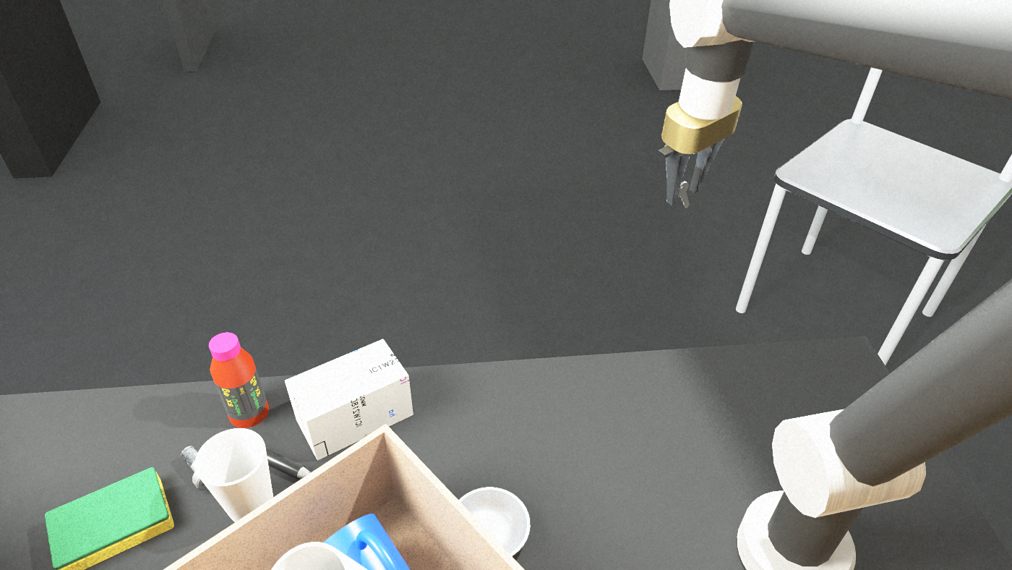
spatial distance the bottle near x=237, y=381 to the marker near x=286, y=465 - 0.106 m
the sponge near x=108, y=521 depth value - 0.715 m
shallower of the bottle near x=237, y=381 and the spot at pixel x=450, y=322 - The bottle near x=237, y=381
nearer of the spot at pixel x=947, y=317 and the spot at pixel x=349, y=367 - The spot at pixel x=349, y=367
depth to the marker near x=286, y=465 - 0.778 m
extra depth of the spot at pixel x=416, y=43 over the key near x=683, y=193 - 2.503 m
